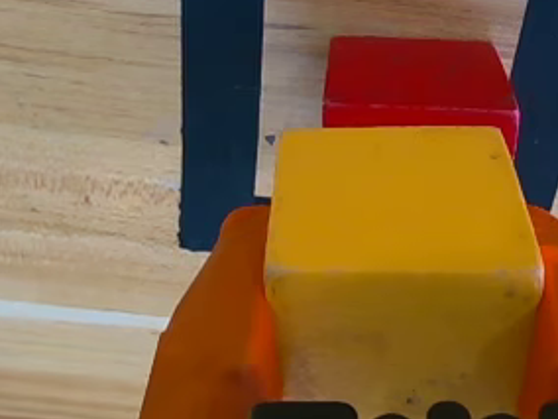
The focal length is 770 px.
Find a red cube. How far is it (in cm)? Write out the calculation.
Pixel: (421, 79)
Edges: (327, 71), (515, 102)
Apparent size = sqrt((515 - 327)^2 + (102 - 71)^2) = 191 px
True size: about 4.1 cm
Depth = focal length * true size / apparent size = 770 * 4.1 / 191 = 16.5 cm
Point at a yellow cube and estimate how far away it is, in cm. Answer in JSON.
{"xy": [401, 235], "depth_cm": 12.3}
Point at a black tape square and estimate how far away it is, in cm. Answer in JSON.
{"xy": [219, 36], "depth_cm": 18.8}
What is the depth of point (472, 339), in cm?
12.5
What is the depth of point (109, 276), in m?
0.227
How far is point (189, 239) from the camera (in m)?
0.219
